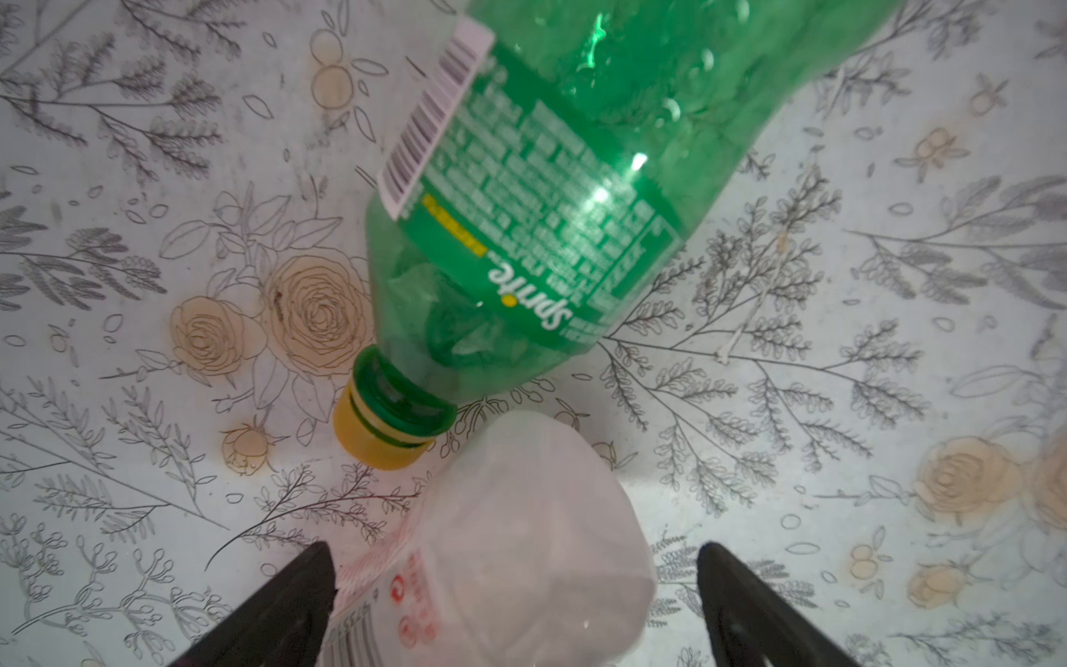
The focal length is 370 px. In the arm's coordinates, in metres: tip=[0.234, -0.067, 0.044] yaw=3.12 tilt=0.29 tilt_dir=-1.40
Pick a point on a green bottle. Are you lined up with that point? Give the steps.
Green bottle: at (577, 202)
Spot straight below the gripper: (521, 481)
Offset right in the image ≈ 0.010 m
Offset up in the image ≈ 0.077 m
Image right, in the arm's axes = (cos(yaw), sin(yaw)) = (cos(3.12), sin(3.12)) = (-1.000, 0.022)
Image up, in the arm's axes = (-sin(yaw), cos(yaw)) = (-0.022, -1.000)
Move = offset right × image right + offset up × image up = 0.010 × (-1.000, 0.022) + 0.077 × (-0.022, -1.000) = (-0.012, -0.077) m
New position = tip + move = (0.234, -0.067) + (-0.012, -0.077) = (0.222, -0.144) m
Length of the move = √((-0.012)² + (-0.077)²) = 0.078 m
Lined up (within 0.02 m)? 0.078 ≥ 0.02, so no
